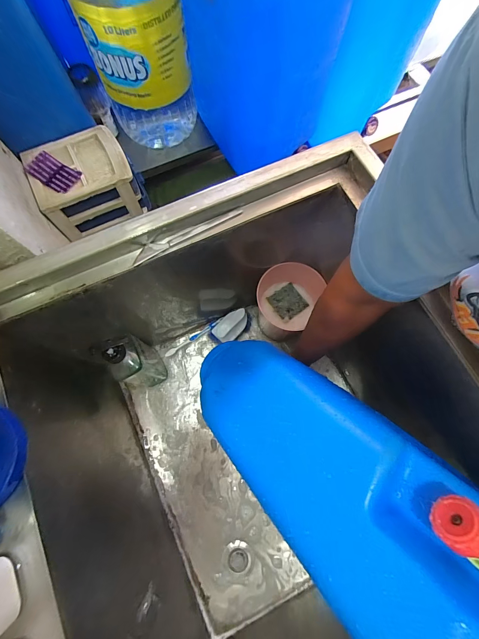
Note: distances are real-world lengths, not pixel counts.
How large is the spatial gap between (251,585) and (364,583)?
523mm

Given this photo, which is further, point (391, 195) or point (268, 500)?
point (268, 500)

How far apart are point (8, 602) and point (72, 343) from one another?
1.083ft

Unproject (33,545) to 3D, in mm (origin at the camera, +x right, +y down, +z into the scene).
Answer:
(-221, 242, 302)

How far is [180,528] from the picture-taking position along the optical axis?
0.634 metres

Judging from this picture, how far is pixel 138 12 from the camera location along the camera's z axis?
46.1cm

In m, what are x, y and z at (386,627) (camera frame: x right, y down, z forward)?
(0.114, 0.239, 0.218)

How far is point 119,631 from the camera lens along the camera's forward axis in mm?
601

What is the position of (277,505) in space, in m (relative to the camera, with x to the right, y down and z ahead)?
(0.042, 0.206, 0.311)

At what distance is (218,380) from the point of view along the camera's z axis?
1.489ft

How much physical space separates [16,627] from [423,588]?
1.229 ft

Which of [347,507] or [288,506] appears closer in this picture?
[347,507]

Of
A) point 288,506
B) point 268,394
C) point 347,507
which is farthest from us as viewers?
point 268,394

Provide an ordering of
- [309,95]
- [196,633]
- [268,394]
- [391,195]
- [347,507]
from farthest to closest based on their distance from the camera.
[196,633]
[309,95]
[268,394]
[347,507]
[391,195]

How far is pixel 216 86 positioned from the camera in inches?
23.03

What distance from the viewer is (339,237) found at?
64.3 centimetres

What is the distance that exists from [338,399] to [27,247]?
0.443 meters

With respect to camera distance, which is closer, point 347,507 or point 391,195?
point 391,195

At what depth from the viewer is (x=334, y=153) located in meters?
0.401

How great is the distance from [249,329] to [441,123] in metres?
0.621

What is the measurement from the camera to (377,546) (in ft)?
0.794

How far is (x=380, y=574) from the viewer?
233 millimetres

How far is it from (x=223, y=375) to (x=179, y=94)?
23.74 inches
